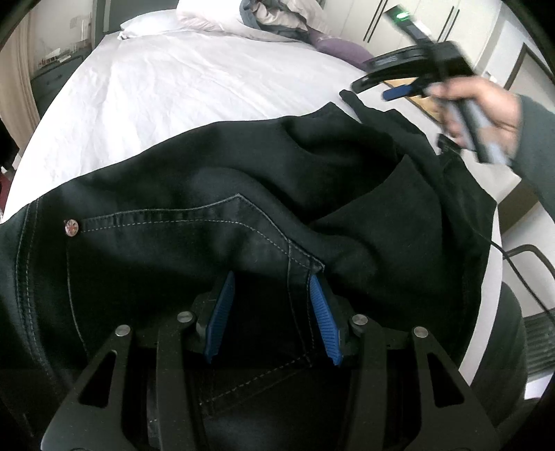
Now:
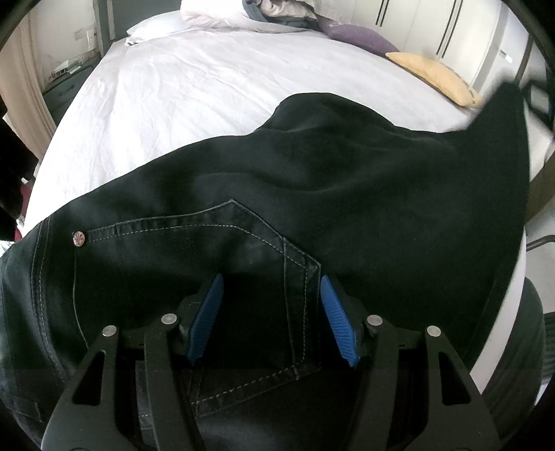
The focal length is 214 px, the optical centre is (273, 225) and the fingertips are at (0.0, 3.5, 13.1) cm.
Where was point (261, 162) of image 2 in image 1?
[265, 157]
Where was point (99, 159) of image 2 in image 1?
[91, 146]
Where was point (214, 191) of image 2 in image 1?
[220, 184]
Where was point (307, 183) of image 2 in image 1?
[309, 184]
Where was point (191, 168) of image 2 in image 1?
[195, 158]
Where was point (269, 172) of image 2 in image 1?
[272, 169]
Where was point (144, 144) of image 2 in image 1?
[141, 135]
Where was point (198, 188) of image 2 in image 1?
[203, 180]
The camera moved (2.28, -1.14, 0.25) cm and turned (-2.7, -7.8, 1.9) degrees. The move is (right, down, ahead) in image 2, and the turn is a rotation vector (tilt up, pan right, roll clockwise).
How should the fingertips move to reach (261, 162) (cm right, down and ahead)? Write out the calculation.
Match in image 1: (265, 157)
Lens distortion: small
Without the rotation = (265, 157) rotated by (2.7, 7.8, -1.9) degrees = (292, 145)
Parallax in x = 292 - 261 = 31 px
Pixels from centre = 292 - 273 = 19 px
Depth = (focal length * move right - pixels from centre * move ahead) / parallax = (214 * 2.28 - 19 * 0.25) / 31 = (487.92 - 4.75) / 31 = 483.17 / 31 = 15.6 cm
Right of the camera ≈ -0.9 cm
Down from the camera ≈ -4.8 cm
From the fingertips = (right, down, depth) - fingertips = (-0.9, -4.8, 15.6) - (0.0, 3.5, 13.1) = (-0.9, -8.3, 2.5) cm
Would the fingertips close on that exact spot? no
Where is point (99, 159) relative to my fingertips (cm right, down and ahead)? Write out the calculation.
Match in image 1: (91, 146)
Lens distortion: too large to triangulate
Estimated depth ≈ 17.7 cm
Right of the camera ≈ -20.3 cm
Down from the camera ≈ -7.7 cm
From the fingertips = (right, down, depth) - fingertips = (-20.3, -7.7, 17.7) - (0.0, 3.5, 13.1) = (-20.3, -11.2, 4.6) cm
Would the fingertips close on that exact spot? no
